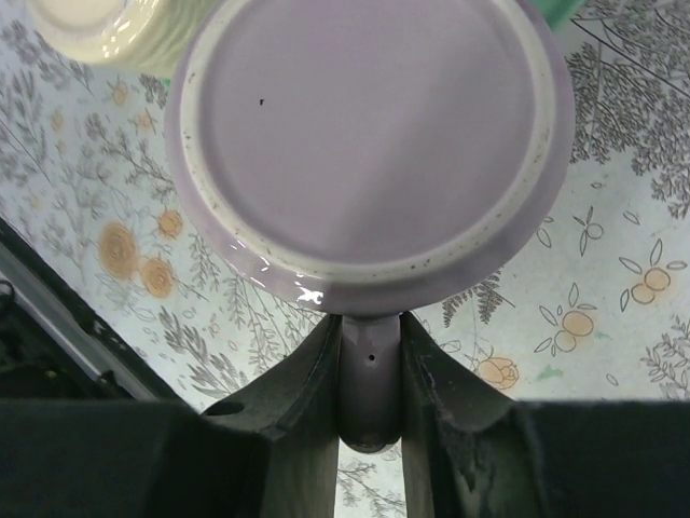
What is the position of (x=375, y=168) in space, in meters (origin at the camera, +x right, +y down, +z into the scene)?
(0.007, -0.021, 0.110)

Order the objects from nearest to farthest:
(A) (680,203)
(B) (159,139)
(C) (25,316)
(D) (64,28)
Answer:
(A) (680,203), (D) (64,28), (B) (159,139), (C) (25,316)

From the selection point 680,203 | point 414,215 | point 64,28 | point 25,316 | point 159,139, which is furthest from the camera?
point 25,316

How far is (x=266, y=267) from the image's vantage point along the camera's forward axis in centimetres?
11.1

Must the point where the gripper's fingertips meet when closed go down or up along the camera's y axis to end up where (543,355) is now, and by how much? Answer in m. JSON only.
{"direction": "down", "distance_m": 0.025}

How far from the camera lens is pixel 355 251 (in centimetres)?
10.8

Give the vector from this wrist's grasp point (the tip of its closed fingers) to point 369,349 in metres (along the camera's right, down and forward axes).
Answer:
(-0.002, 0.002, -0.036)

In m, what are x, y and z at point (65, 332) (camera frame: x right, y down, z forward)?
(-0.219, 0.058, 0.377)

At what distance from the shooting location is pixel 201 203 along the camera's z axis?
11.5 cm

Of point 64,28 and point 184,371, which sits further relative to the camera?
point 184,371

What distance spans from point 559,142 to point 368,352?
2.65 inches

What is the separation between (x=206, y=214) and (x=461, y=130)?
2.53 inches

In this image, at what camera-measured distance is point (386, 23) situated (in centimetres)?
11.5

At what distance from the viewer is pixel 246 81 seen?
0.118 m

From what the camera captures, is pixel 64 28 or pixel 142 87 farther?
pixel 142 87

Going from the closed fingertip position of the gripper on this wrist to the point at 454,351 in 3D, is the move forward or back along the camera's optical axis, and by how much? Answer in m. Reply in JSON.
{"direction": "forward", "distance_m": 0.080}

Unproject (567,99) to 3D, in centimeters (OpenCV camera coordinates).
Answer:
(5.4, -3.8, 10.9)

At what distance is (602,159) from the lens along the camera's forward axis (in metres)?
0.190

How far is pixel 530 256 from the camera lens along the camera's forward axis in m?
0.208

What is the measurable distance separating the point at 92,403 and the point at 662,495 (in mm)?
40

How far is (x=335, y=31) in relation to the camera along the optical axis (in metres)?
0.117

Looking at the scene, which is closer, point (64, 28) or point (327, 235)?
point (327, 235)

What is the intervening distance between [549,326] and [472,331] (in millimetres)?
36

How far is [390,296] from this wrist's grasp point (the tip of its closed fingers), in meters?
0.043

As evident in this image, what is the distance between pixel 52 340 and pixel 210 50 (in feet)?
1.134

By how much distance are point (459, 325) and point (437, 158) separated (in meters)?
0.135

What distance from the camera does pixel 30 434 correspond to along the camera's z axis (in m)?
0.034
